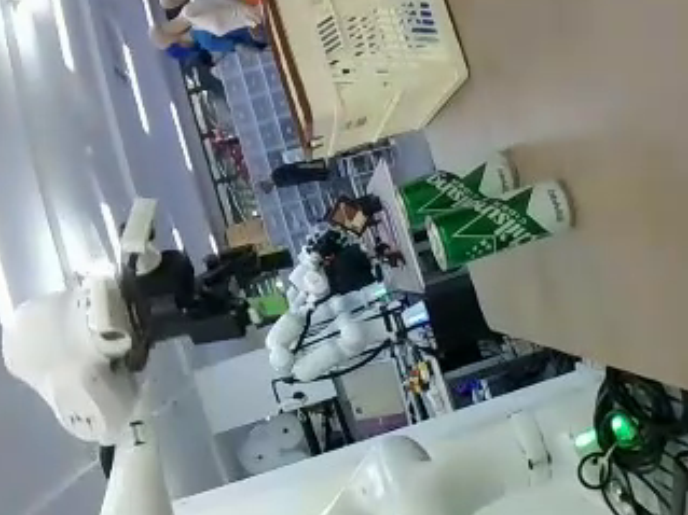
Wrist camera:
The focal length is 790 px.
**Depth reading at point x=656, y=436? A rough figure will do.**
0.83 m

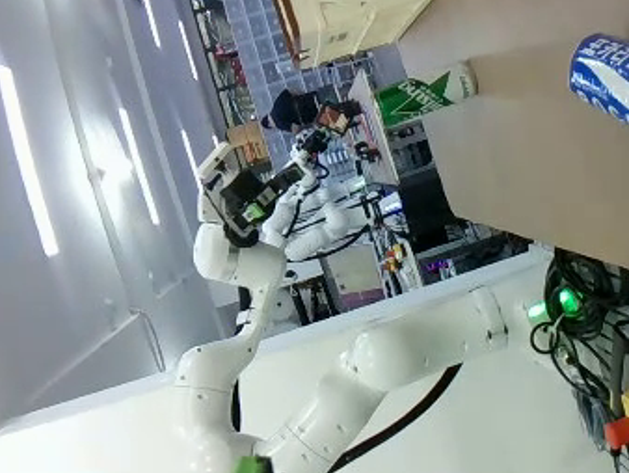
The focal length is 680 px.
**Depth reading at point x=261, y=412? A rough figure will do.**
1.54 m

